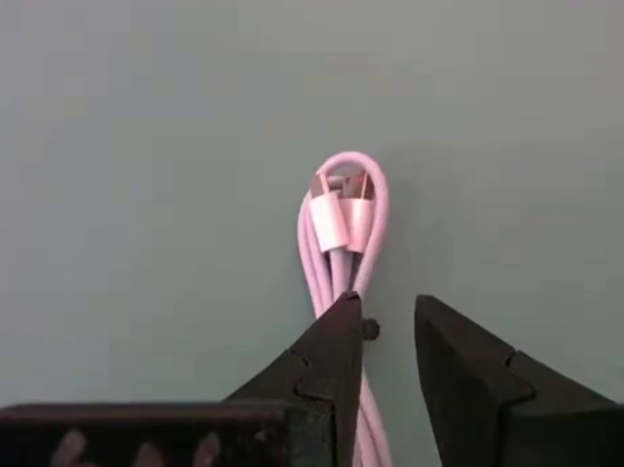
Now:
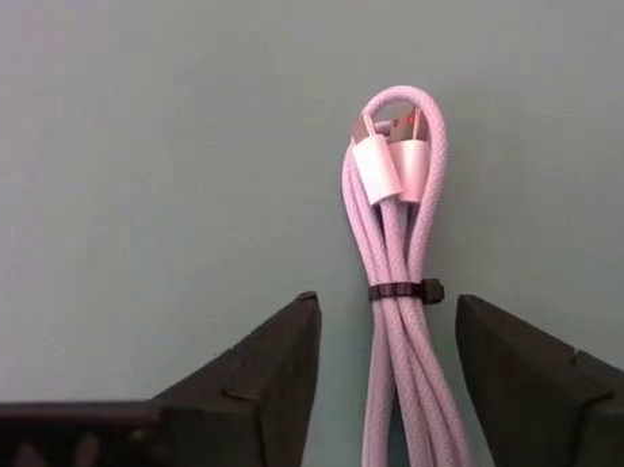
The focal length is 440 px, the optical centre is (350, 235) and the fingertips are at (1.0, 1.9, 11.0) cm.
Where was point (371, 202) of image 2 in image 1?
[322, 249]
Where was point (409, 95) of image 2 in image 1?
[359, 160]
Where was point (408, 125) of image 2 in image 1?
[357, 184]
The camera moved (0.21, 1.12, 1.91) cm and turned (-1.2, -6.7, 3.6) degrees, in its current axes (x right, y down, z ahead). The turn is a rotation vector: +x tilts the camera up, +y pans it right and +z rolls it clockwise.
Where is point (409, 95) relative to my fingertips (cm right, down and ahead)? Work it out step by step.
Same point in image 1: (359, 160)
Lens distortion: small
Without the rotation = (359, 160) rotated by (1.2, 6.7, -3.6) degrees = (406, 148)
Parallax in y = 148 - 95 = 53 px
Pixels from centre = 148 - 235 = -87 px
Depth = (focal length · move down - pixels from centre · move ahead) / parallax = (440 · 1.12 - (-87) · 1.91) / 53 = (492.8 - (-166.17)) / 53 = 658.97 / 53 = 12.4 cm
Right of the camera = (x - centre x) · depth / focal length = (409 - 350) · 12.4 / 440 = 1.7 cm
Down from the camera = (y - centre y) · depth / focal length = (95 - 235) · 12.4 / 440 = -3.9 cm
Offset = (right, down, depth) - fingertips = (1.7, -3.9, 12.4) - (1.0, 1.9, 11.0) = (0.7, -5.8, 1.4) cm
Between the fingers? no
